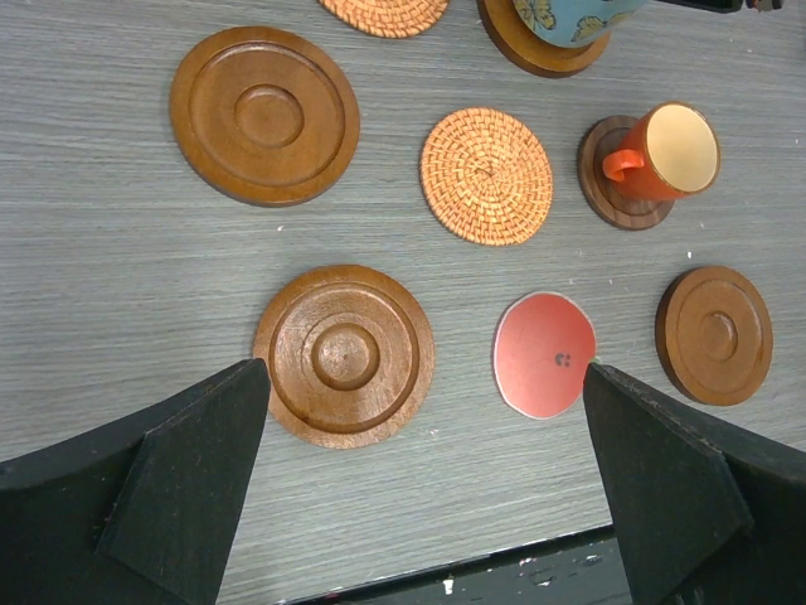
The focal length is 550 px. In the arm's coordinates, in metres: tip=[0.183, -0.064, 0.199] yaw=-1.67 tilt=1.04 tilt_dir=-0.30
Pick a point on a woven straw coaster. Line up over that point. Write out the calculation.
Woven straw coaster: pixel (484, 163)
Spot straight below the gripper: (326, 373)
Error right in the image ≈ 0.102 m
Error up in the image ≈ 0.143 m
Image right, in the arm's axes = (cos(yaw), sin(yaw)) = (cos(-1.67), sin(-1.67)) = (-0.099, -0.995)
Image up, in the arm's axes = (-sin(yaw), cos(yaw)) = (0.995, -0.099)
Move = error right × image right + error up × image up = 0.102 × (-0.099, -0.995) + 0.143 × (0.995, -0.099) = (0.132, -0.116) m
Goal = tip + move = (0.183, -0.064) + (0.132, -0.116) = (0.315, -0.180) m
Length of the move = √(0.132² + (-0.116)²) = 0.176 m
Lined up before the move (within 0.02 m)? 0.176 ≥ 0.02, so no
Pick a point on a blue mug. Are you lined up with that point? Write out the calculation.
Blue mug: pixel (573, 28)
Spot straight below the gripper: (326, 373)
Error right in the image ≈ 0.148 m
Error up in the image ≈ 0.225 m
Image right, in the arm's axes = (cos(yaw), sin(yaw)) = (cos(-1.67), sin(-1.67)) = (-0.099, -0.995)
Image up, in the arm's axes = (-sin(yaw), cos(yaw)) = (0.995, -0.099)
Move = error right × image right + error up × image up = 0.148 × (-0.099, -0.995) + 0.225 × (0.995, -0.099) = (0.209, -0.170) m
Goal = tip + move = (0.183, -0.064) + (0.209, -0.170) = (0.392, -0.234) m
Length of the move = √(0.209² + (-0.170)²) = 0.269 m
Lined up (within 0.02 m)? 0.269 ≥ 0.02, so no
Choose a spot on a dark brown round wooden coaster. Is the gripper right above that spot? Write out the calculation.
Dark brown round wooden coaster: pixel (266, 112)
Spot straight below the gripper: (326, 373)
Error right in the image ≈ -0.041 m
Error up in the image ≈ 0.156 m
Image right, in the arm's axes = (cos(yaw), sin(yaw)) = (cos(-1.67), sin(-1.67)) = (-0.099, -0.995)
Image up, in the arm's axes = (-sin(yaw), cos(yaw)) = (0.995, -0.099)
Move = error right × image right + error up × image up = -0.041 × (-0.099, -0.995) + 0.156 × (0.995, -0.099) = (0.159, 0.025) m
Goal = tip + move = (0.183, -0.064) + (0.159, 0.025) = (0.342, -0.039) m
Length of the move = √(0.159² + 0.025²) = 0.161 m
Lined up (within 0.02 m)? 0.161 ≥ 0.02, so no
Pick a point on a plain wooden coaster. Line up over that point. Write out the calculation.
Plain wooden coaster: pixel (714, 324)
Spot straight below the gripper: (326, 373)
Error right in the image ≈ 0.300 m
Error up in the image ≈ 0.038 m
Image right, in the arm's axes = (cos(yaw), sin(yaw)) = (cos(-1.67), sin(-1.67)) = (-0.099, -0.995)
Image up, in the arm's axes = (-sin(yaw), cos(yaw)) = (0.995, -0.099)
Move = error right × image right + error up × image up = 0.300 × (-0.099, -0.995) + 0.038 × (0.995, -0.099) = (0.008, -0.302) m
Goal = tip + move = (0.183, -0.064) + (0.008, -0.302) = (0.191, -0.366) m
Length of the move = √(0.008² + (-0.302)²) = 0.302 m
Lined up before the move (within 0.02 m)? 0.302 ≥ 0.02, so no
